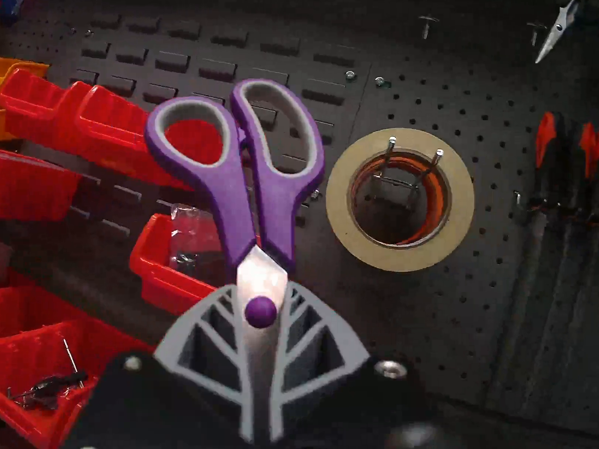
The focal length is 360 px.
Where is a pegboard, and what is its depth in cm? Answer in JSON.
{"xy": [152, 22], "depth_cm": 51.5}
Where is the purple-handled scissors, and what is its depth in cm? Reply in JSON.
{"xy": [261, 269], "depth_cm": 11.1}
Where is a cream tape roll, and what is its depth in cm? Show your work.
Location: (448, 190)
Endpoints: (325, 200), (474, 200)
Size in pixels = 474 − 325 = 149 px
Real size ≈ 11.6 cm
Depth = focal length × real size ÷ size in pixels = 360 × 11.6 ÷ 149 = 28.0 cm
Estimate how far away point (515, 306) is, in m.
0.337
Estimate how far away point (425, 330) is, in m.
0.367
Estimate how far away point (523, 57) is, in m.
0.379
